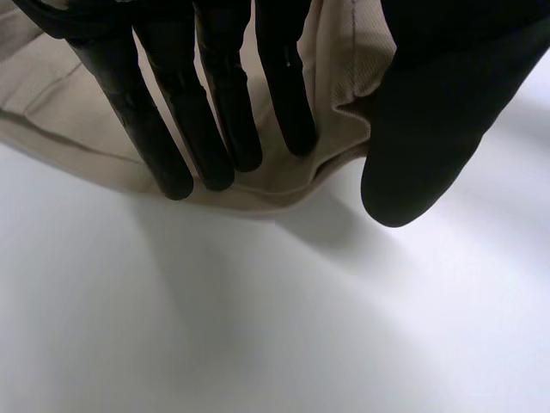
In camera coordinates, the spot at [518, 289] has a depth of 18 cm.
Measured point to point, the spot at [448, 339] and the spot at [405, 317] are 2 cm apart.
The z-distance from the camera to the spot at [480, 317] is 17 cm.
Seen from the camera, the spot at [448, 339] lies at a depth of 16 cm.
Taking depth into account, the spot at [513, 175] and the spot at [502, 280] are 7 cm apart.
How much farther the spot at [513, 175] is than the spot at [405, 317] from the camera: 3 cm.
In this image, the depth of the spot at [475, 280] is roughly 18 cm.
